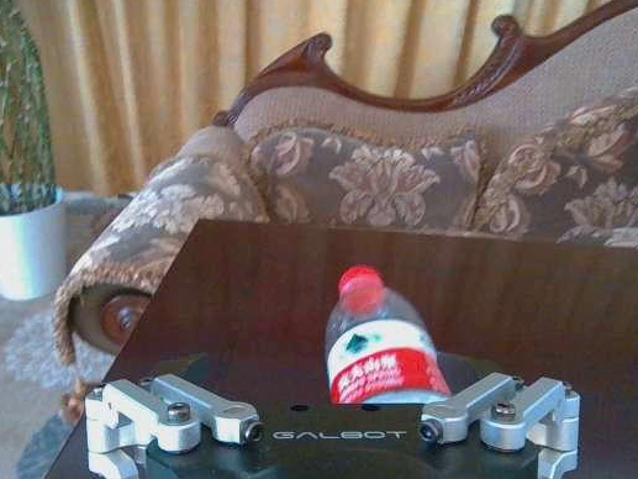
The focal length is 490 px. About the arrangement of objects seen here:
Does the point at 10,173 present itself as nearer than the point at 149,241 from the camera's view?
No

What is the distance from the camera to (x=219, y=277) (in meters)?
0.43

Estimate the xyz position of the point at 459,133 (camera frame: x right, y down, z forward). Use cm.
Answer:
(42.2, -31.7, 148.6)

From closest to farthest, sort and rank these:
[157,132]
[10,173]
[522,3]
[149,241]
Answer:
1. [149,241]
2. [10,173]
3. [522,3]
4. [157,132]

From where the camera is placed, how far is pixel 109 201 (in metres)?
2.39

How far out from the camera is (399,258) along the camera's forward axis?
0.47 metres

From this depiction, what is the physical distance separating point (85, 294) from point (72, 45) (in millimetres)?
1618

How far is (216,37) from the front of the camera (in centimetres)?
203.7

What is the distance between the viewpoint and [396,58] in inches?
80.44

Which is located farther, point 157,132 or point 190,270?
point 157,132

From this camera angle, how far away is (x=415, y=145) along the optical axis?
1477 mm

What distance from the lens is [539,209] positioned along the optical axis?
1.39m

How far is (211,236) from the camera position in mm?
494

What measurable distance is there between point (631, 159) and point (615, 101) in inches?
6.59

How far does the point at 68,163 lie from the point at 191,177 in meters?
1.42

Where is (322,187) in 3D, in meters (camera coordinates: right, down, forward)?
(0.009, -0.149, 1.394)

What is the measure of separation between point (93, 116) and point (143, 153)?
26.6 centimetres
